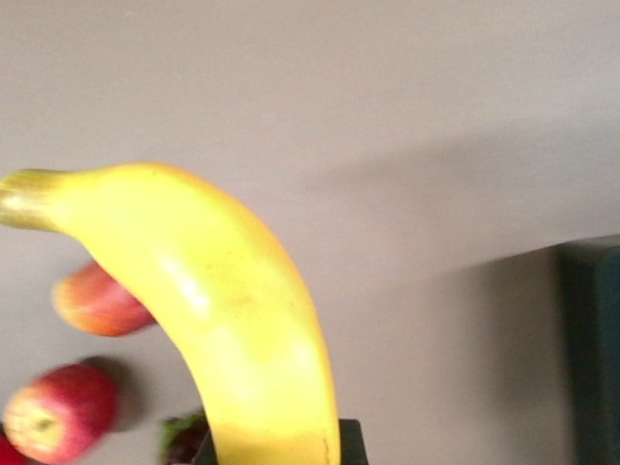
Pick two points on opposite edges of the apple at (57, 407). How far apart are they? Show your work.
Real span ≈ 6.6 cm
Edges: (31, 381), (94, 444)
Span in pixels = sqrt((94 - 31)^2 + (444 - 381)^2) = 89 px
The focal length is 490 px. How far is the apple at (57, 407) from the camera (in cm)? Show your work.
Depth = focal length * real span / span in pixels = 490 * 6.6 / 89 = 36.3 cm
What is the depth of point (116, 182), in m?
0.135
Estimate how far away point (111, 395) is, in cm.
38.9
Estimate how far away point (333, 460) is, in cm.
13.2
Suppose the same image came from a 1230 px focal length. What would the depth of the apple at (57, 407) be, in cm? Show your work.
Depth = focal length * real span / span in pixels = 1230 * 6.6 / 89 = 91.2 cm
